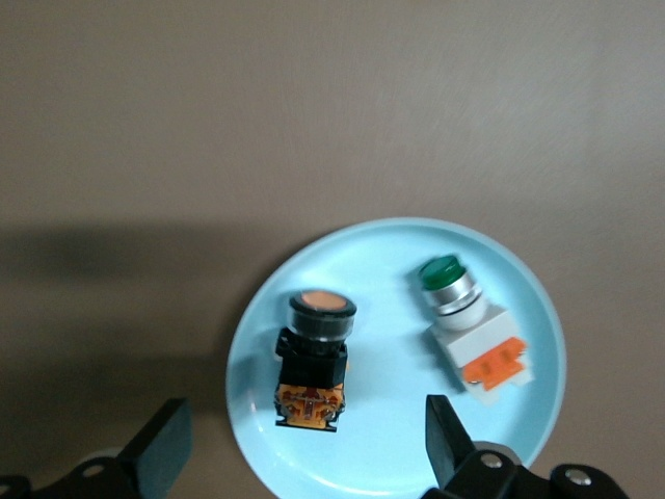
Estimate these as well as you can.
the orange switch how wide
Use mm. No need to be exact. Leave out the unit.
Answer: 35
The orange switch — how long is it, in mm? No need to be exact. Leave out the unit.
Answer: 70
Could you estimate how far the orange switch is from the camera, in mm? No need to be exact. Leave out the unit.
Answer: 197
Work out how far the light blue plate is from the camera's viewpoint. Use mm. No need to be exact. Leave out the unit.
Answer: 217
